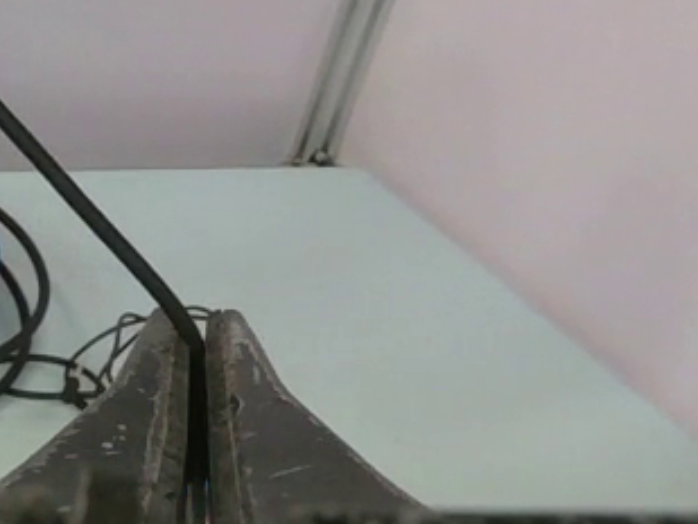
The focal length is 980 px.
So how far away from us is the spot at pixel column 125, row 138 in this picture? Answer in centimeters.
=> Around 80 centimeters.
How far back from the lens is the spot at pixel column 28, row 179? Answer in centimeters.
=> Around 66 centimeters.
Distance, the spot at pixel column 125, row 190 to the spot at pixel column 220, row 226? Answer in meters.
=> Around 0.07 meters.
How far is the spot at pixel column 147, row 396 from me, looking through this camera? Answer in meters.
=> Around 0.10 meters.
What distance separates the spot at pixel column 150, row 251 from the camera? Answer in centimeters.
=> Around 64 centimeters.
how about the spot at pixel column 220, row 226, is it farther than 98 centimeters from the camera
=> No.
